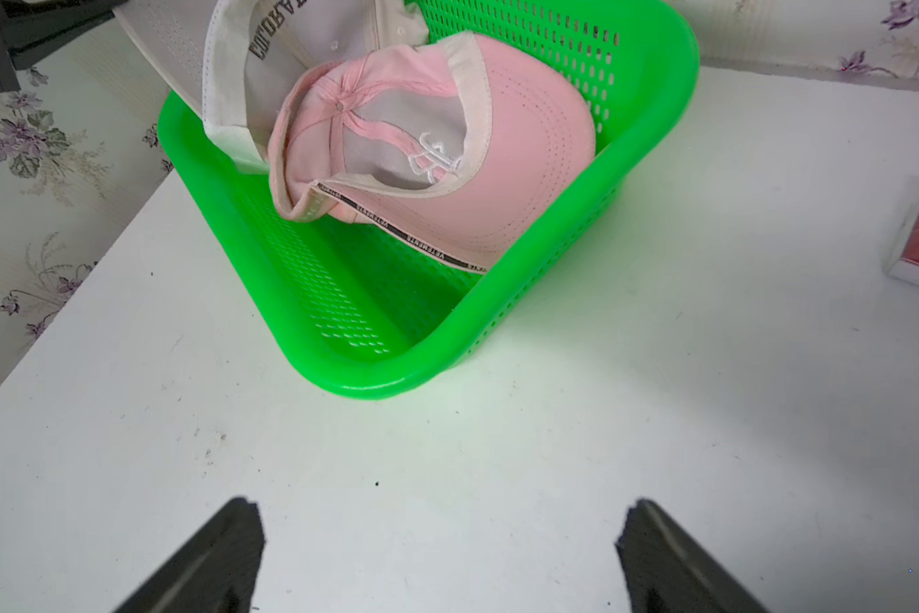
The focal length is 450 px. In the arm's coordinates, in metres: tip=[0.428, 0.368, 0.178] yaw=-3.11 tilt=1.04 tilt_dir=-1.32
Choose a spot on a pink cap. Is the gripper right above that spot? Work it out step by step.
Pink cap: at (437, 141)
Where the gripper would land: (544, 541)
Gap right in the picture ≈ -0.050 m
Gap up in the picture ≈ 0.262 m
Picture right, in the arm's axes = (cos(yaw), sin(yaw)) = (cos(-3.11), sin(-3.11)) = (-1.000, -0.032)
Picture up, in the arm's axes = (-sin(yaw), cos(yaw)) = (0.032, -1.000)
Move = gap right × picture right + gap up × picture up = -0.050 × (-1.000, -0.032) + 0.262 × (0.032, -1.000) = (0.058, -0.260) m
Goal = tip + move = (0.428, 0.368) + (0.058, -0.260) = (0.486, 0.108) m
Length of the move = √(0.058² + (-0.260)²) = 0.266 m
Lined up (within 0.02 m)? 0.266 ≥ 0.02, so no
